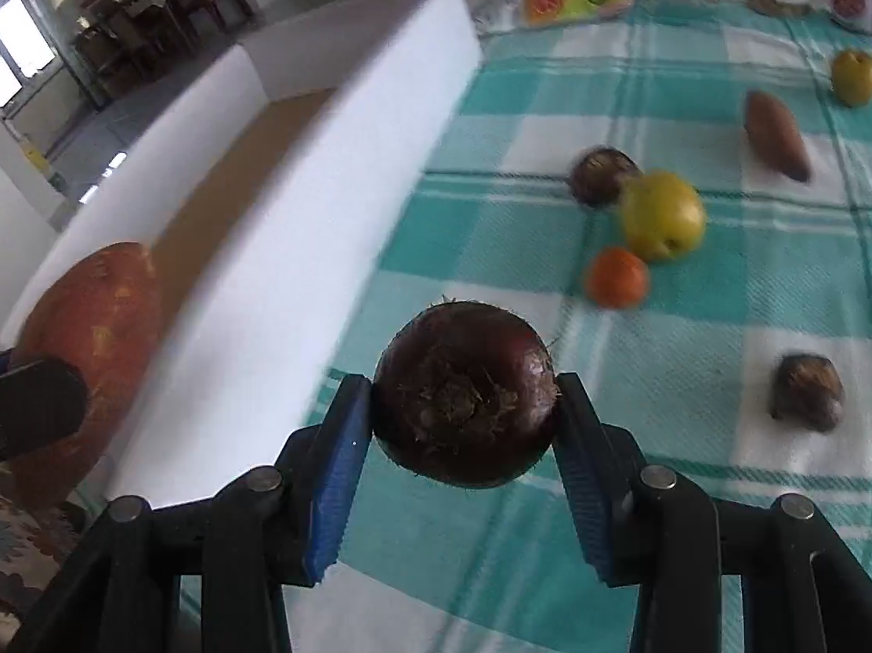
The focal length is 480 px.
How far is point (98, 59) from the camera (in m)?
3.46
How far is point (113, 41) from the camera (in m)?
3.41
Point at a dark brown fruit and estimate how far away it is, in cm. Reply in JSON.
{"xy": [465, 394], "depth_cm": 10.2}
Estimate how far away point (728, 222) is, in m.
0.26
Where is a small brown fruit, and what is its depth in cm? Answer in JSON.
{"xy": [774, 139], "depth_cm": 25.4}
